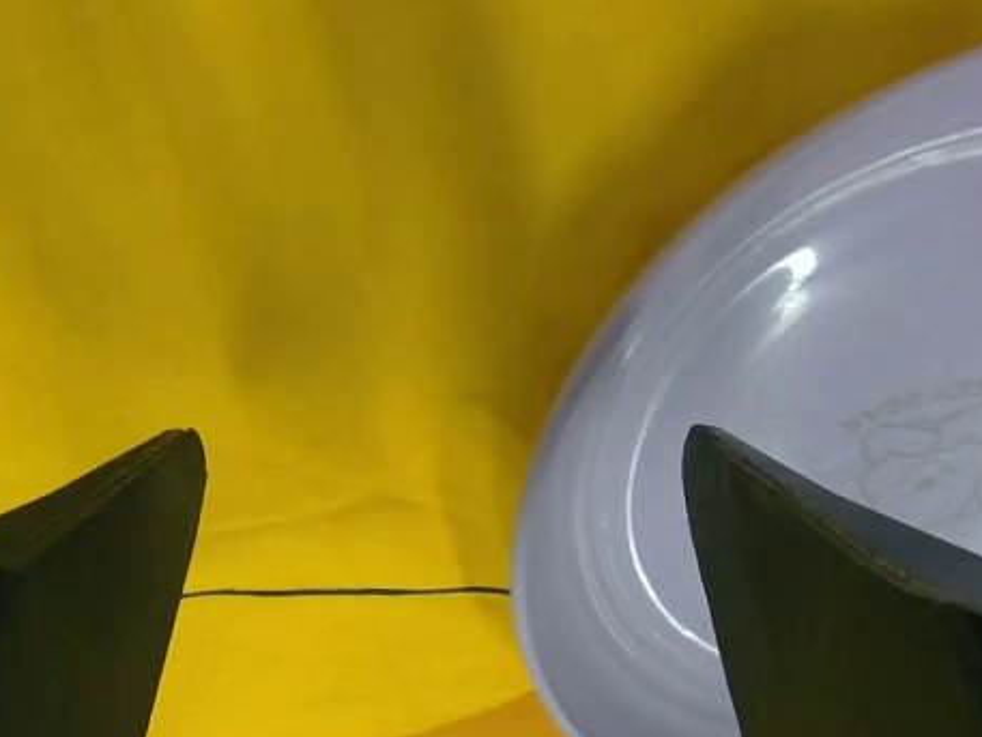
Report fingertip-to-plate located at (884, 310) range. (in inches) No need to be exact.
4 inches.
